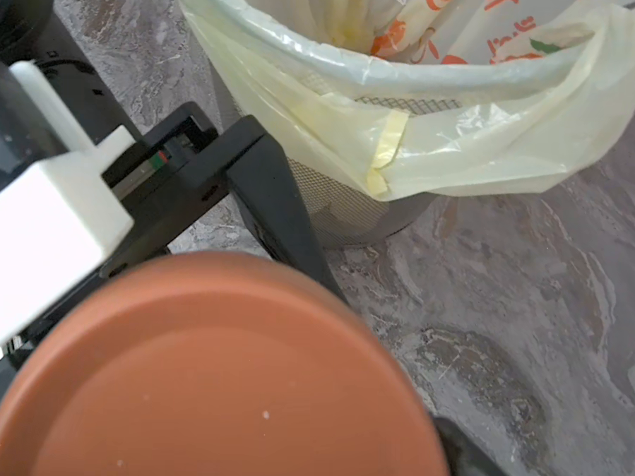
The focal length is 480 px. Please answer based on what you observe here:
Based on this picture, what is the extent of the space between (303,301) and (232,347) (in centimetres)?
1.3

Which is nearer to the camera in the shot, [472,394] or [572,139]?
[572,139]

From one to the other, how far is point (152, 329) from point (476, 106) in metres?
0.180

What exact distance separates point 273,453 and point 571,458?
1.409 feet

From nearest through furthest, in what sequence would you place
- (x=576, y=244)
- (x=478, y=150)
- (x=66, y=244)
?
(x=66, y=244), (x=478, y=150), (x=576, y=244)

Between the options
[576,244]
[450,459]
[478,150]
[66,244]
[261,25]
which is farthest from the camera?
[576,244]

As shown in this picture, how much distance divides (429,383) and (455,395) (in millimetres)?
21

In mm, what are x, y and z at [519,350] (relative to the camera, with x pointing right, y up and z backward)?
(163, -85, -461)

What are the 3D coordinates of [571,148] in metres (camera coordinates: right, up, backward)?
(0.097, 0.035, -0.210)

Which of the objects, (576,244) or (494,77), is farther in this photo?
(576,244)

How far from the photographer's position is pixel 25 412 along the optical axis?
7.0 cm

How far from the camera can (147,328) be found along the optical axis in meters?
0.073

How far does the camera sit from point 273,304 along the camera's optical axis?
0.254 feet

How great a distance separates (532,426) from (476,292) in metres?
0.102

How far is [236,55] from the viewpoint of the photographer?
8.78 inches

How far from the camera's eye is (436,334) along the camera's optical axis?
457 millimetres

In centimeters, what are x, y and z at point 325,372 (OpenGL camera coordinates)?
(0.0, -2.0, -8.0)

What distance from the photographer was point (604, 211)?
0.510m

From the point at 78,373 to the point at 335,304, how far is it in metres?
0.043

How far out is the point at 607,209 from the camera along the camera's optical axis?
1.675ft

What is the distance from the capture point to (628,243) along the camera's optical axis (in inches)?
19.76

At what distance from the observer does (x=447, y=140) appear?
219 mm

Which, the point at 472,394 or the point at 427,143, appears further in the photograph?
the point at 472,394
